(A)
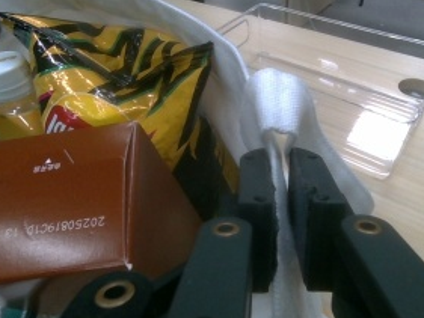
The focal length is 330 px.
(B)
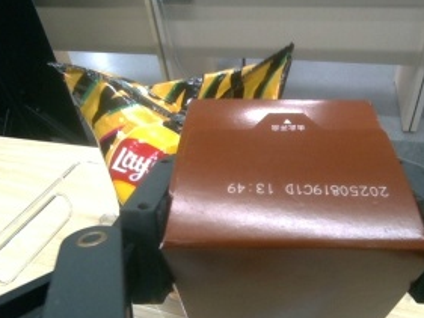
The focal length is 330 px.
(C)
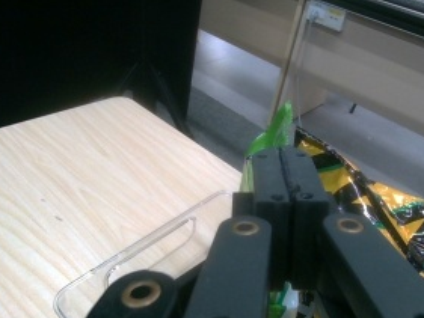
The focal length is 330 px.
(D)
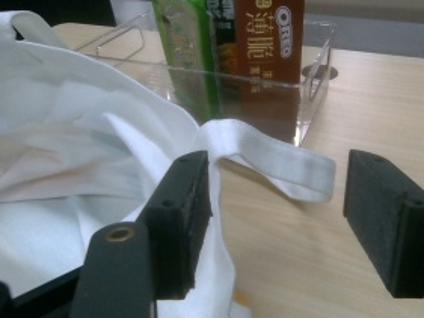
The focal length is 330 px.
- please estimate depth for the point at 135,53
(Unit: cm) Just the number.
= 45.4
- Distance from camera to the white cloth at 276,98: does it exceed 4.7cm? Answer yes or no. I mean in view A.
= yes
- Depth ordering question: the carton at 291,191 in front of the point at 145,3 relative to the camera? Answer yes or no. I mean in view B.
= yes
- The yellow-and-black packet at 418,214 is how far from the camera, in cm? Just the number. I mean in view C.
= 16.1
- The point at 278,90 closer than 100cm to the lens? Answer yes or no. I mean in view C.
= no
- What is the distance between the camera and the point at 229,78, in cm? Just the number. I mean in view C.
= 219.2
